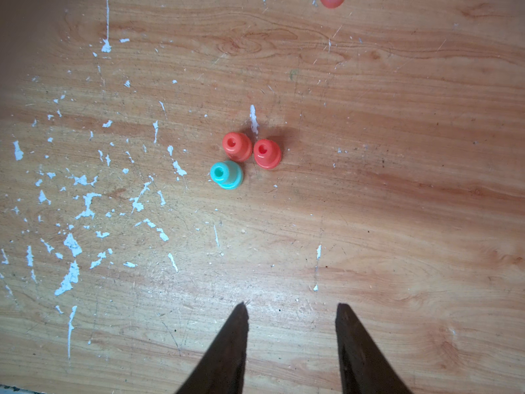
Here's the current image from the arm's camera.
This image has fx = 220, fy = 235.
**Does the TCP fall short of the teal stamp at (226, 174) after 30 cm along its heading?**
no

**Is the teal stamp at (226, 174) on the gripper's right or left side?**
left

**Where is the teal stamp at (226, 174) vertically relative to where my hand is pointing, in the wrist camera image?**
up 1.5 cm

